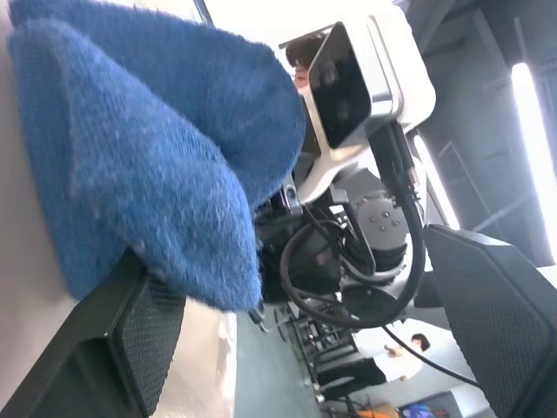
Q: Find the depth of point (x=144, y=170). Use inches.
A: About 2.5 in.
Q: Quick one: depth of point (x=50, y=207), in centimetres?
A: About 8.9 cm.
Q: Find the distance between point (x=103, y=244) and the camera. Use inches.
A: About 3.5 in.
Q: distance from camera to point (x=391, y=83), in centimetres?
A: About 11.9 cm.
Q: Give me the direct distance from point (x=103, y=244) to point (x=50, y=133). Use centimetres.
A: About 3.1 cm.
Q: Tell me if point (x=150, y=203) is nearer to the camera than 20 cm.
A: Yes.
